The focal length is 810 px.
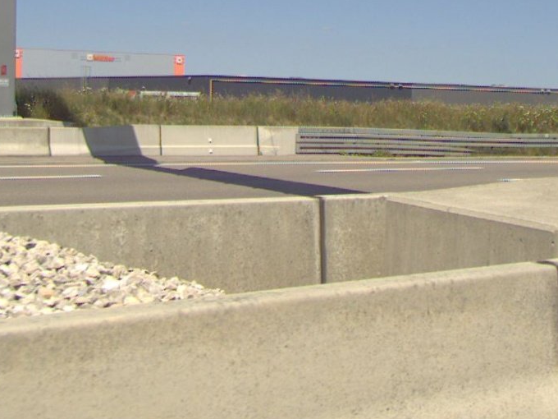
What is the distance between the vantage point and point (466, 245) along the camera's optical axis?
5.11 m

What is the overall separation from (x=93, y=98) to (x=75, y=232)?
914 inches

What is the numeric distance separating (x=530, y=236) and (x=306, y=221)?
1762mm

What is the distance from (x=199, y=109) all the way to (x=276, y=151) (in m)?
4.61

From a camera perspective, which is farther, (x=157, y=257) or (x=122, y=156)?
(x=122, y=156)

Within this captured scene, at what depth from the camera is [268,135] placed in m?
27.0

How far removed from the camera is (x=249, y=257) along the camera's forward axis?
5.75 m

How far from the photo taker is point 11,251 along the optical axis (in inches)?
151

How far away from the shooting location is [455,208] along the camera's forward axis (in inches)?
203

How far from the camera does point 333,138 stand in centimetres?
2835

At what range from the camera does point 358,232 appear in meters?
6.28

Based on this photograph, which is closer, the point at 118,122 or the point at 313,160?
the point at 313,160

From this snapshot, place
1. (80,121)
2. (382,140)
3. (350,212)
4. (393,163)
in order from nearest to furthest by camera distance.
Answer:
(350,212), (393,163), (80,121), (382,140)

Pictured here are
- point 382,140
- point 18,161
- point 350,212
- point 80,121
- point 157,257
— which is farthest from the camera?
point 382,140

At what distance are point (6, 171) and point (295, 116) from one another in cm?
1569

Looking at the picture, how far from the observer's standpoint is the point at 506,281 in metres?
3.74

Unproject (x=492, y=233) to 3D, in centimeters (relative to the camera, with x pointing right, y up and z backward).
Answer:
(128, -13, -495)

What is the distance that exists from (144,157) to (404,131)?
1130 cm

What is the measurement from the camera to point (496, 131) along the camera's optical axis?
105 feet

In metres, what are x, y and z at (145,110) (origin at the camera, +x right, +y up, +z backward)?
(-4.69, 3.34, -28.04)

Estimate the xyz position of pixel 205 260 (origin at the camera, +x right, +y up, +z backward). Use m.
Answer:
(-0.50, -0.33, -5.57)

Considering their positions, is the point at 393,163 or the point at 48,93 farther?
the point at 48,93

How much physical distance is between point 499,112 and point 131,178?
24.4 meters
